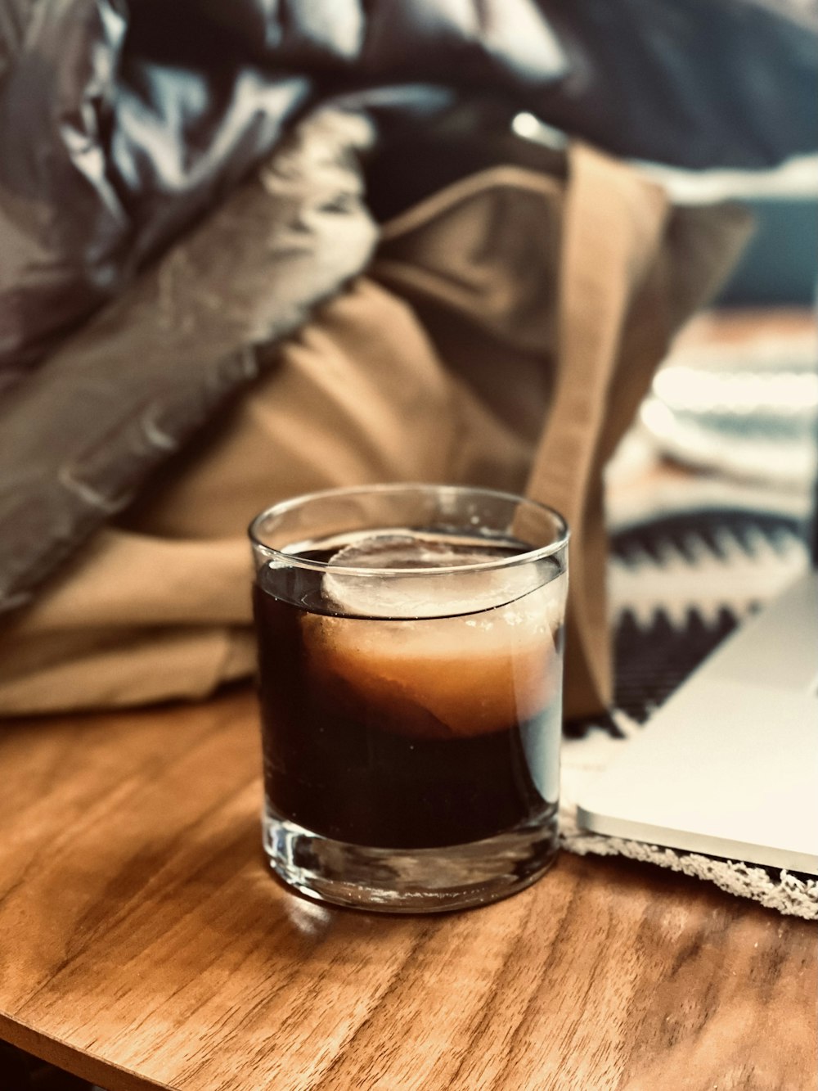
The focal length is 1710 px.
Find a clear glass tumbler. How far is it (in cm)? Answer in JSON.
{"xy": [411, 694], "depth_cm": 43.3}
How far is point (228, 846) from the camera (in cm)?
47.3
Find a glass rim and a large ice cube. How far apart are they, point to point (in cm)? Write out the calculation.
Glass rim: pixel (394, 570), depth ≈ 42.1 cm
Large ice cube: pixel (437, 647), depth ≈ 43.2 cm
Gap across the image ≈ 2.2 cm
Depth gap = 43.2 - 42.1 = 1.1 cm
Total distance = sqrt(gap across the image^2 + depth gap^2) = sqrt(2.2^2 + 1.1^2) = 2.5 cm
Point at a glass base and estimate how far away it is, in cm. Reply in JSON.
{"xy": [411, 868], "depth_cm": 43.9}
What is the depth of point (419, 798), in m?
0.435
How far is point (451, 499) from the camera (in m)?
0.504
